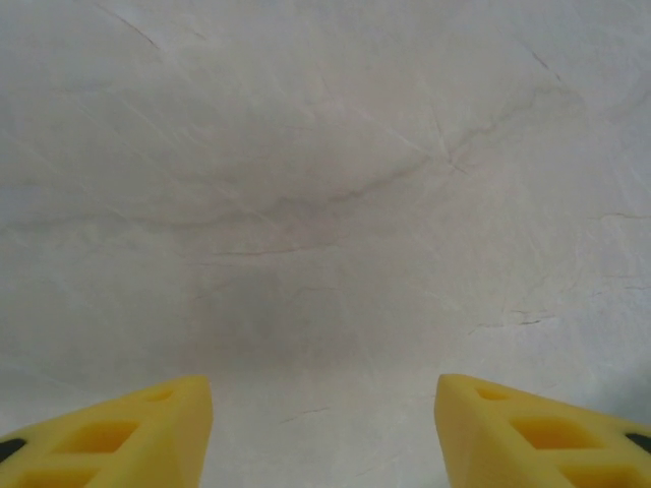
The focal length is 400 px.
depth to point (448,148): 16 centimetres.
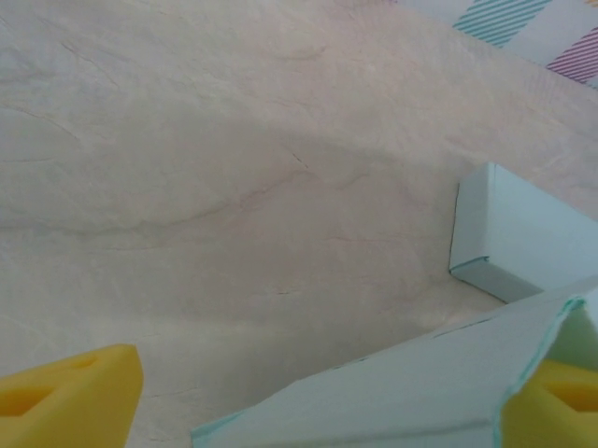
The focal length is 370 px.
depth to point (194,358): 23 centimetres.
